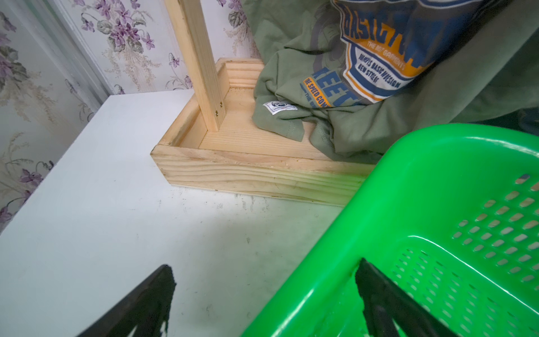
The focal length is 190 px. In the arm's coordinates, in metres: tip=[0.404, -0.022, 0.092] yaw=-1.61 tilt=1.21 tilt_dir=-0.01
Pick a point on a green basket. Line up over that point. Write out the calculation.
Green basket: pixel (438, 219)
Going straight down, the gripper lands at: (273, 303)
Gap right in the image: about 0.138 m
Gap up in the image: about 0.046 m
Image right, in the arm's axes = (cos(yaw), sin(yaw)) = (cos(-1.61), sin(-1.61)) = (-0.039, -0.999)
Image up, in the arm's axes = (-sin(yaw), cos(yaw)) = (0.999, -0.039)
Move = gap right * image right + gap up * image up = 0.138 * (-0.039, -0.999) + 0.046 * (0.999, -0.039) = (0.041, -0.140) m
Goal = tip + move = (0.404, -0.022) + (0.041, -0.140) = (0.445, -0.162) m
Distance to move = sqrt(0.041^2 + (-0.140)^2) = 0.146 m
Lined up to begin with (within 0.02 m)? 0.146 >= 0.02, so no
